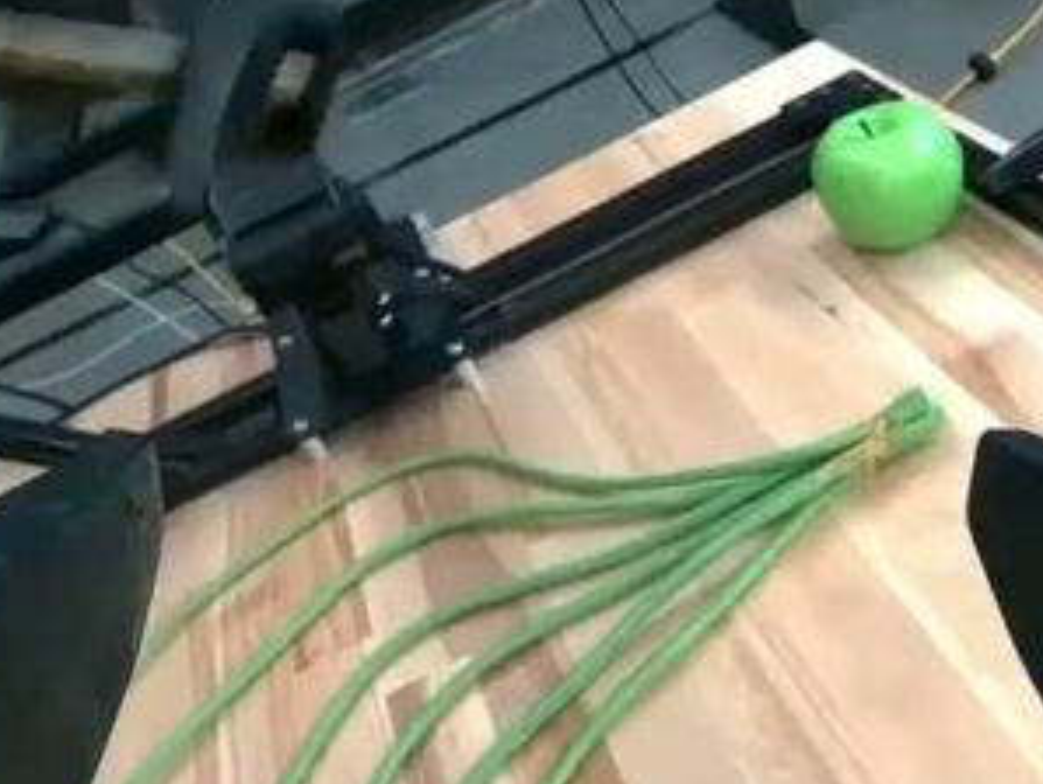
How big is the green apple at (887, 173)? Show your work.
Real size ≈ 8.2 cm
Edge pixels: (887, 103), (887, 250)
Size in the image = 250 − 103 = 147 px
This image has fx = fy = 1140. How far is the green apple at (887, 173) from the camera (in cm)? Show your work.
Depth = focal length × real size ÷ size in the image = 1140 × 8.2 ÷ 147 = 63.6 cm
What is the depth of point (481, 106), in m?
3.221
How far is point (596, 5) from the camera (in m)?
3.511
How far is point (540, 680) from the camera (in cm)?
50.2
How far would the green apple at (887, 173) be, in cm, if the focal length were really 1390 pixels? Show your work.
Depth = focal length × real size ÷ size in the image = 1390 × 8.2 ÷ 147 = 77.5 cm
